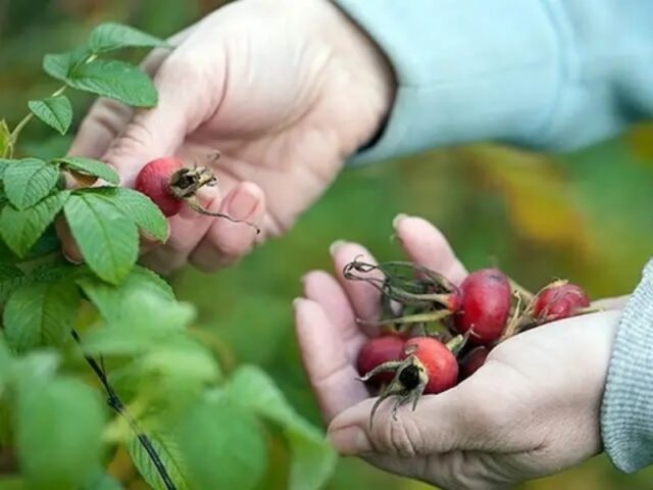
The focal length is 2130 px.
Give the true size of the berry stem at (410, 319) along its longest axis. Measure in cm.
~4.4 centimetres
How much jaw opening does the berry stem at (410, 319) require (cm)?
~0.4 centimetres
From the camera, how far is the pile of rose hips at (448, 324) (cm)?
~102.6 centimetres
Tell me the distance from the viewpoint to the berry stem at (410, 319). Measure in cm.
~102.1 centimetres
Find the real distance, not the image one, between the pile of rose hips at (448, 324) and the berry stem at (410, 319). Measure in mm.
~19 millimetres
